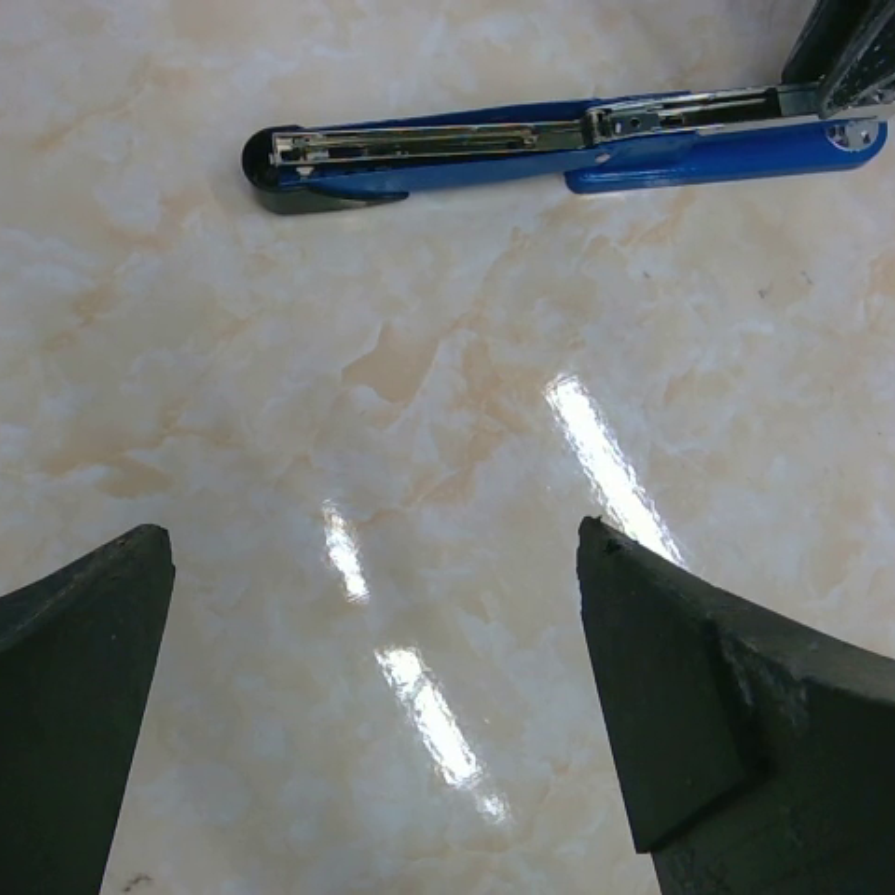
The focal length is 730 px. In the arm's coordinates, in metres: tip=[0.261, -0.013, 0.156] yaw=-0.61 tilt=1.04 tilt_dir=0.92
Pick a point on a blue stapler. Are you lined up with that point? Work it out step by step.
Blue stapler: at (813, 122)
Spot straight below the gripper: (346, 555)
Error right in the image ~ 0.197 m
Error up in the image ~ 0.182 m
Image right, in the arm's axes = (cos(yaw), sin(yaw)) = (cos(-0.61), sin(-0.61)) = (0.820, -0.573)
Image up, in the arm's axes = (-sin(yaw), cos(yaw)) = (0.573, 0.820)
Move = error right * image right + error up * image up = 0.197 * (0.820, -0.573) + 0.182 * (0.573, 0.820) = (0.266, 0.036) m
New position = tip + move = (0.261, -0.013) + (0.266, 0.036) = (0.527, 0.023) m
Distance to move = sqrt(0.266**2 + 0.036**2) = 0.268 m
Lined up (within 0.02 m)? 0.268 >= 0.02, so no
